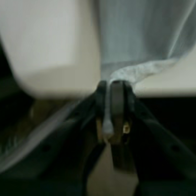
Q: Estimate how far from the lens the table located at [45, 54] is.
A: 26.4 cm
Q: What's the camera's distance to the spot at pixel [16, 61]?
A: 29.7 cm
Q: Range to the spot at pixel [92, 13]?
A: 20.2 cm
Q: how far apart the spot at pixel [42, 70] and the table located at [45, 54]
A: 3.0 cm
